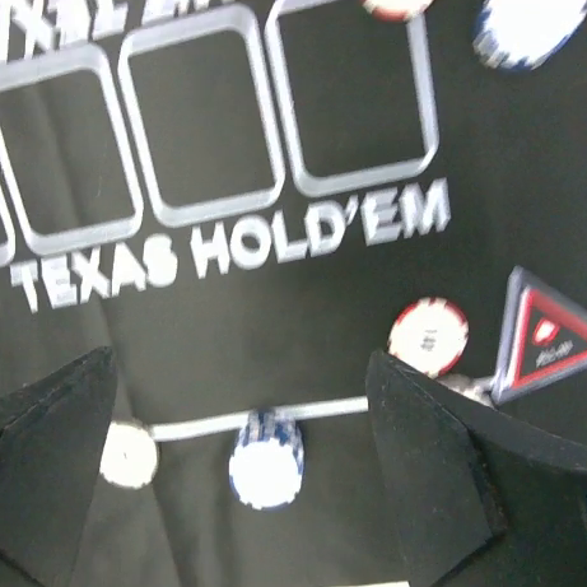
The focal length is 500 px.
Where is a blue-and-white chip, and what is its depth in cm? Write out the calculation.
Pixel: (268, 461)
Edges: (266, 410), (266, 508)
Size in the image = 508 - 410 = 98 px
Real size ≈ 5.4 cm
Depth = focal length × real size / size in the image = 500 × 5.4 / 98 = 27.6 cm
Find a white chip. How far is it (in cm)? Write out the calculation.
Pixel: (431, 331)
Edges: (400, 316), (461, 353)
Size in the image = √((461 - 400)² + (353 - 316)²) = 71 px
Real size ≈ 3.9 cm
Depth = focal length × real size / size in the image = 500 × 3.9 / 71 = 27.5 cm
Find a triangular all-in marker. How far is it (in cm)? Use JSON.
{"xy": [553, 340], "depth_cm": 26.2}
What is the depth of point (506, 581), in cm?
7.3
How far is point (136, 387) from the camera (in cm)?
30.2
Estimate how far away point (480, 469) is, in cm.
7.8
